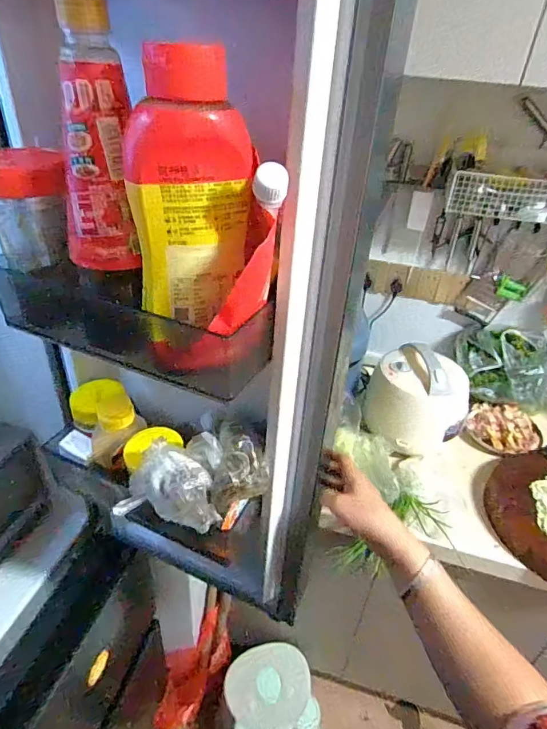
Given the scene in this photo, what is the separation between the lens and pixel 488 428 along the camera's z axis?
1.096 metres

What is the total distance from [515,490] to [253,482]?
718 mm

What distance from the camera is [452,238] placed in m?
1.080

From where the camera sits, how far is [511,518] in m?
0.888

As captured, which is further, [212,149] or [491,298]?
[491,298]

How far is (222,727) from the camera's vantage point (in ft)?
3.965

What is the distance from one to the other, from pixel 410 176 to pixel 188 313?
0.890 meters

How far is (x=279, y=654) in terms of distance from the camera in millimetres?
1220

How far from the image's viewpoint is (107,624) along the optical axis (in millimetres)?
847

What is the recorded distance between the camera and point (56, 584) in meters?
0.772

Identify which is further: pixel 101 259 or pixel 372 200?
pixel 372 200

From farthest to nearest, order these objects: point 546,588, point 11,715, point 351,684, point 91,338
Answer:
point 351,684 → point 546,588 → point 11,715 → point 91,338

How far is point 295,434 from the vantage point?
0.487m

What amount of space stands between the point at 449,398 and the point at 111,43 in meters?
0.899

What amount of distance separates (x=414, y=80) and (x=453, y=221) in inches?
13.06

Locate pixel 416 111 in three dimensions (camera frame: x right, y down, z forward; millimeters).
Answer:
(325, -576, 945)

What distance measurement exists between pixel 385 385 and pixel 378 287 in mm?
349

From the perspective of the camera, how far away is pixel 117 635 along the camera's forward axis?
0.868 meters

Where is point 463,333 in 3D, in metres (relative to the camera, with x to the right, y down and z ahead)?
(0.517, -0.089, 1.163)

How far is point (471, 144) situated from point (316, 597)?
1.372m

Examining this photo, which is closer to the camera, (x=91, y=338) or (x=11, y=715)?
(x=91, y=338)

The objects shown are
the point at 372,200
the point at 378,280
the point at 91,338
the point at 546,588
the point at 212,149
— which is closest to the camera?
the point at 212,149

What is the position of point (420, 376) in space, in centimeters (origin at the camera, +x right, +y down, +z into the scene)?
(32.7, 2.4, 95.3)
